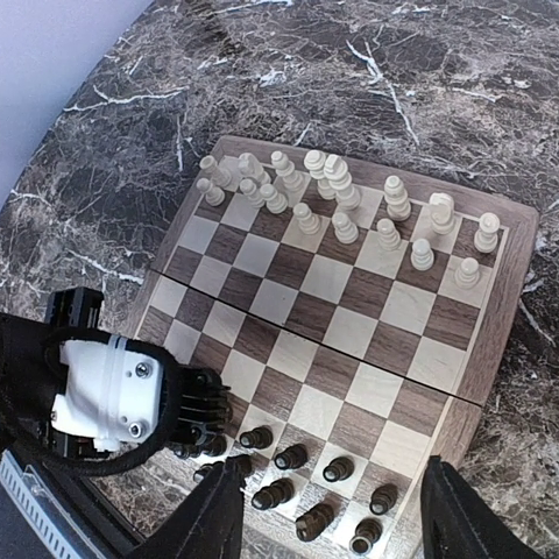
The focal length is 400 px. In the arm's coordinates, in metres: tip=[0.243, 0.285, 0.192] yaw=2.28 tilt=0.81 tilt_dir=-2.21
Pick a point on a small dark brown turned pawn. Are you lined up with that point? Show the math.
Small dark brown turned pawn: at (311, 524)
Spot straight below the gripper: (390, 441)
Error right in the image ≈ -0.044 m
Error up in the image ≈ -0.050 m
Image right, in the arm's axes = (cos(yaw), sin(yaw)) = (cos(2.28), sin(2.28)) = (-0.651, 0.759)
Image up, in the arm's axes = (-sin(yaw), cos(yaw)) = (-0.759, -0.651)
Move = error right × image right + error up × image up = -0.044 × (-0.651, 0.759) + (-0.050) × (-0.759, -0.651) = (0.067, -0.001) m
New position = tip + move = (0.243, 0.285) + (0.067, -0.001) = (0.310, 0.284) m
Distance to move = √(0.067² + (-0.001)²) = 0.067 m
Lined up (within 0.02 m)? 0.067 ≥ 0.02, so no
